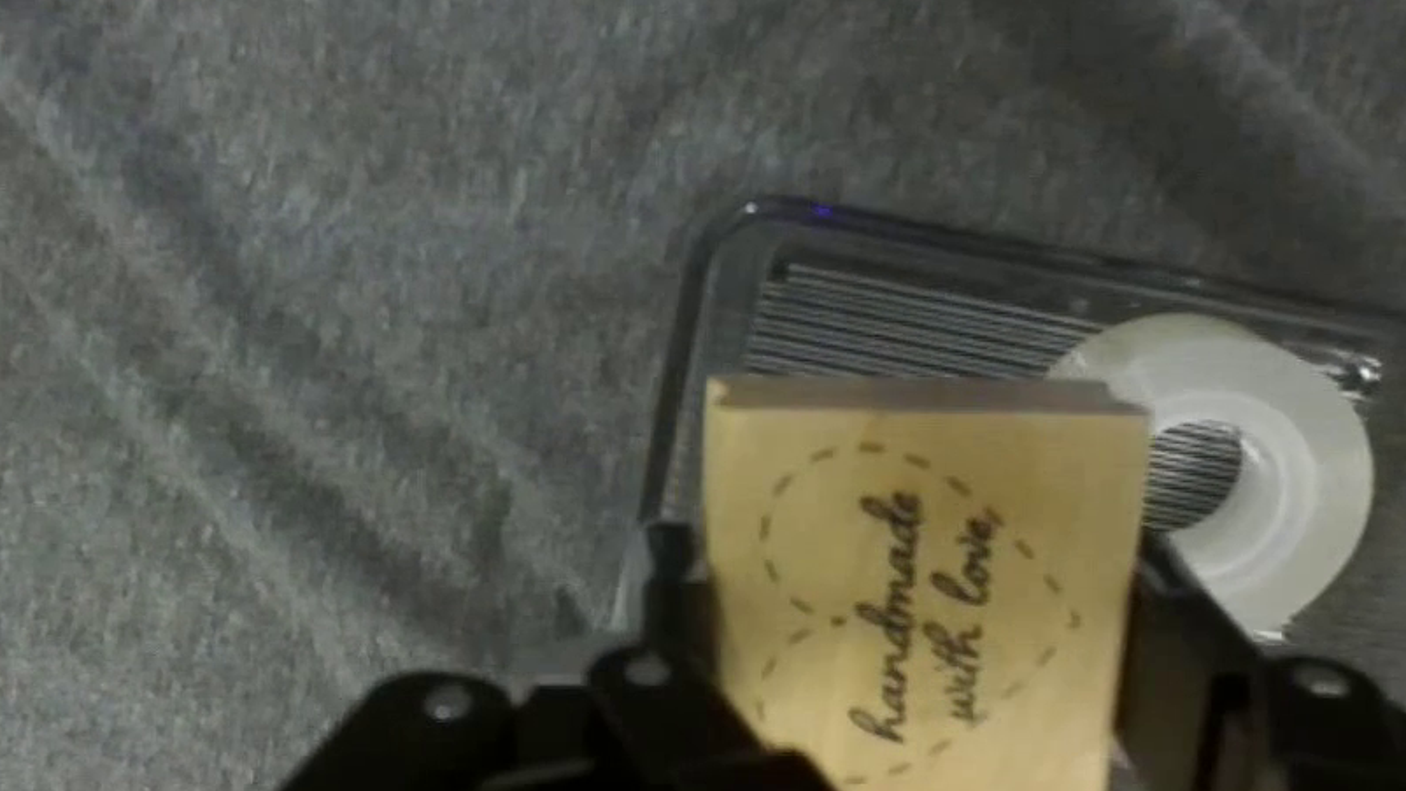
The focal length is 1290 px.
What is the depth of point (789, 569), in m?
0.16
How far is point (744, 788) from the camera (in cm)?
9.8
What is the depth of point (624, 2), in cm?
21.3
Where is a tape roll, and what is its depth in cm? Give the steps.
Pixel: (1180, 362)
Opposite edges: (1150, 317), (1335, 577)
Size in pixels = √((1335 − 1150)² + (577 − 317)²) = 319 px
Actual size ≈ 5.6 cm
Depth = focal length × actual size / size in pixels = 1290 × 5.6 / 319 = 22.6 cm
